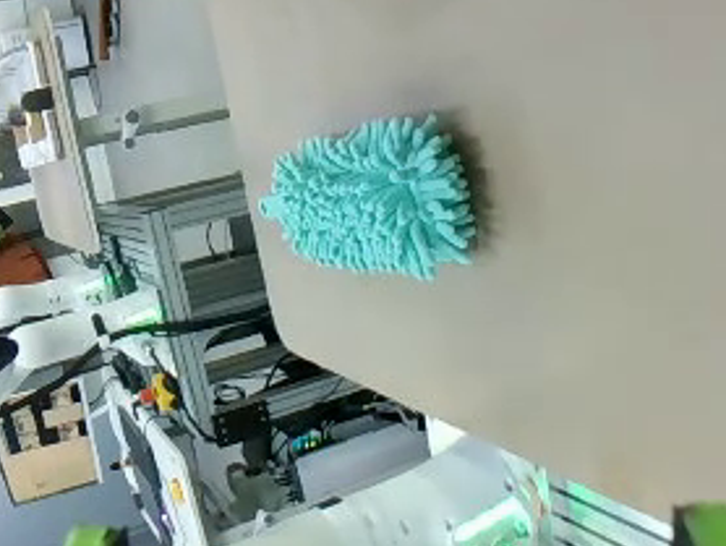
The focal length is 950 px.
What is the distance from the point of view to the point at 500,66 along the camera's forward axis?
1.848 feet

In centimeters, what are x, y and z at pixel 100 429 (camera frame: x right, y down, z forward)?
(-91.4, 54.5, 317.2)

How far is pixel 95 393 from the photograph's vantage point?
307.6 cm

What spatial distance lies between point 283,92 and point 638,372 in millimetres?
490

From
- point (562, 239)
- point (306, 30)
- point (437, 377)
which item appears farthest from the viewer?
point (306, 30)

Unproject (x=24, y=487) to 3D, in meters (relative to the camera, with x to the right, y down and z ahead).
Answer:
(-1.174, 0.743, 3.078)

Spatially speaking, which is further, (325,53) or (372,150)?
(325,53)

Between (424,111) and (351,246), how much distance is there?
130mm

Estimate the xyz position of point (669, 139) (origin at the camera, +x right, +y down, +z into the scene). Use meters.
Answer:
(0.152, -0.066, 0.448)

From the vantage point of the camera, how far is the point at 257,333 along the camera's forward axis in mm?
2541

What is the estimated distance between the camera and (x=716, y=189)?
42.7 centimetres

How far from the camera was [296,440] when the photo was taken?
268.5 centimetres

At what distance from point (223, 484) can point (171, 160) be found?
2.48 metres

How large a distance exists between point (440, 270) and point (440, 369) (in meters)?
0.09

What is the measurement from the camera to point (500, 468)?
37.16 inches

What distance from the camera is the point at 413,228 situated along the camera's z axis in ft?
2.12

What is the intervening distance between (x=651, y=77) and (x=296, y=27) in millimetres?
431

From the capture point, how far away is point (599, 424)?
564 mm

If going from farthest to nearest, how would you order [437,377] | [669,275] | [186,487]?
[186,487], [437,377], [669,275]

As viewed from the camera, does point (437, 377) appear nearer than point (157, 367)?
Yes

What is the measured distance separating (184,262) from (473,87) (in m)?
2.00

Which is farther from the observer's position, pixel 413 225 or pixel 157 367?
pixel 157 367

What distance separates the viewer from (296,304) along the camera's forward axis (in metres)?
1.00
